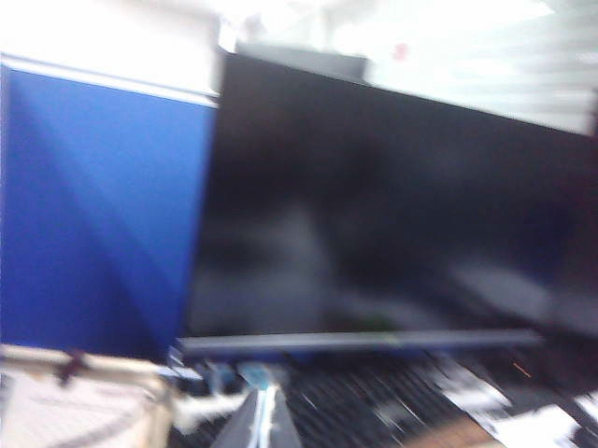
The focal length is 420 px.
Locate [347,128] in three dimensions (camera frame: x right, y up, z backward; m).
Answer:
(0.050, 0.120, -0.523)

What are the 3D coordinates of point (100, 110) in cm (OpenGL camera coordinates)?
(-26.7, 14.9, -55.2)

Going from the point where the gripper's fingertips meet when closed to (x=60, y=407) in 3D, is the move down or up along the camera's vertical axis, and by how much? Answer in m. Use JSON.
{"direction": "down", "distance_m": 0.150}

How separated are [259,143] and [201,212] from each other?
105 millimetres

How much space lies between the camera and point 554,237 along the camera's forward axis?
713 mm

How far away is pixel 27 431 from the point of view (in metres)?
0.43

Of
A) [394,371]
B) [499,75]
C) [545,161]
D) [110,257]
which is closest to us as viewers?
[110,257]

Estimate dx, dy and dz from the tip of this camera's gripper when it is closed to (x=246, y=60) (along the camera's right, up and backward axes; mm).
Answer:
(-56, 215, -362)

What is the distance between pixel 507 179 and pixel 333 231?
28.9 cm

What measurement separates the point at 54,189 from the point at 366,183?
1.341 feet

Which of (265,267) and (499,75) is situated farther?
(499,75)

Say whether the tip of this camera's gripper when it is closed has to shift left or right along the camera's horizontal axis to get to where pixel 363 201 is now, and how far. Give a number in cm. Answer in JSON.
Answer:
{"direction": "right", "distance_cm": 8.5}

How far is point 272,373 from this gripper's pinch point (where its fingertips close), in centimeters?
63.4

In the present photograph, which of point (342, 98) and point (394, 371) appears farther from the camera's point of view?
point (394, 371)

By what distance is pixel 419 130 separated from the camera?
56.1 cm

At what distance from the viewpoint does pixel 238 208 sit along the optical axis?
0.51 metres

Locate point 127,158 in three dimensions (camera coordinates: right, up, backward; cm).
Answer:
(-24.4, 9.1, -58.0)

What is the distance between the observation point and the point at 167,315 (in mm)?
665

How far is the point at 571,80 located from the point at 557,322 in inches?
32.02

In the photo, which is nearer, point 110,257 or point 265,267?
point 265,267

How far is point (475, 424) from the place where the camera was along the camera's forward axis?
64.3cm

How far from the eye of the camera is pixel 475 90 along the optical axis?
1562 mm

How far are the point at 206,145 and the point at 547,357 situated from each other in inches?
28.83

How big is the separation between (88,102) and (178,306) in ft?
1.05

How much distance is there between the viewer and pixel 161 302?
65.6 cm

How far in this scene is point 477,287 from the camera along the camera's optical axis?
2.247ft

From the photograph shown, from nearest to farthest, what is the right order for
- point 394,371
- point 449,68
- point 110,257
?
point 110,257, point 394,371, point 449,68
